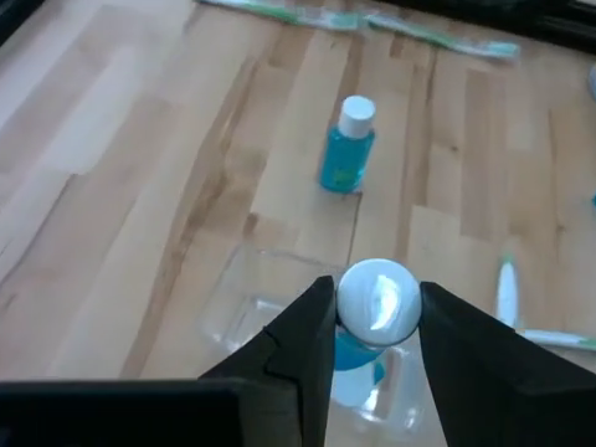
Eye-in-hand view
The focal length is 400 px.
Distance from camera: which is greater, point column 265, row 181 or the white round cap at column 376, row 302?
Point column 265, row 181
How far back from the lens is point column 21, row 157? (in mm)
345 millimeters
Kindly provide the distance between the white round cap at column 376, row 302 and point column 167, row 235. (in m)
0.249 meters
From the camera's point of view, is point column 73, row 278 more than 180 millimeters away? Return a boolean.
True
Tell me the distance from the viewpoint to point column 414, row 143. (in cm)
37.3 centimeters
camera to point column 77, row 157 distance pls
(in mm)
347 millimeters
